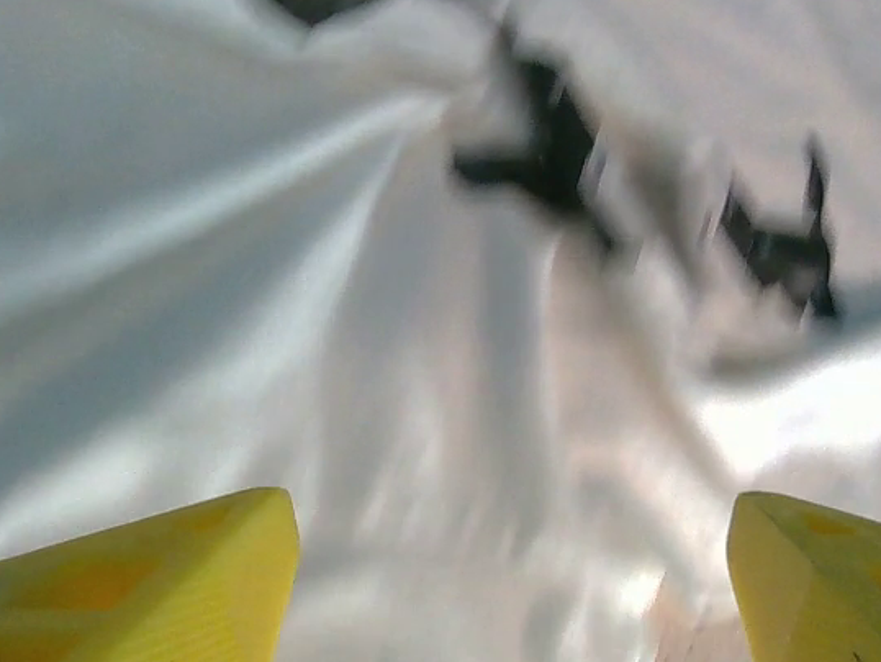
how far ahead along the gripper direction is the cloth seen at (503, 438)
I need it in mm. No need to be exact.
80
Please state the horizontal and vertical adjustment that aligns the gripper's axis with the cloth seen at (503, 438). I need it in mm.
2 left and 52 down
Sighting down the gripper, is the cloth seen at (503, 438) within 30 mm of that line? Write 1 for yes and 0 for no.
0
